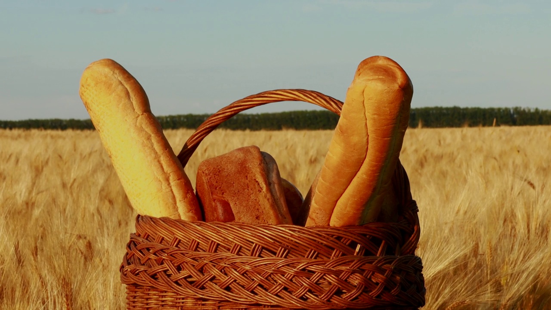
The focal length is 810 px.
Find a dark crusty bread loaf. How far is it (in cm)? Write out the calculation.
Location: (242, 188)
Endpoints: (198, 174), (286, 203)
Size in pixels = √((286 - 198)² + (203 - 174)²) = 93 px
True size ≈ 12.4 cm
Distance from the camera = focal length × true size / size in pixels = 810 × 12.4 / 93 = 108.0 cm
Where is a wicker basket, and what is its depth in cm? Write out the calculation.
Location: (274, 252)
Endpoints: (124, 255), (413, 252)
Size in pixels = √((413 - 124)² + (255 - 252)²) = 289 px
True size ≈ 35.4 cm
Distance from the camera = focal length × true size / size in pixels = 810 × 35.4 / 289 = 99.2 cm
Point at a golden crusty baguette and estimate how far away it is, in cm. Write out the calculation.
Location: (364, 145)
Endpoints: (336, 225), (392, 61)
Size in pixels = √((392 - 336)² + (225 - 61)²) = 173 px
True size ≈ 20.7 cm
Distance from the camera = focal length × true size / size in pixels = 810 × 20.7 / 173 = 96.9 cm
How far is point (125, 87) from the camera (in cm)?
117.8
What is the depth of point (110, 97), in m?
1.16
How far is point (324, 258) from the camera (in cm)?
98.5
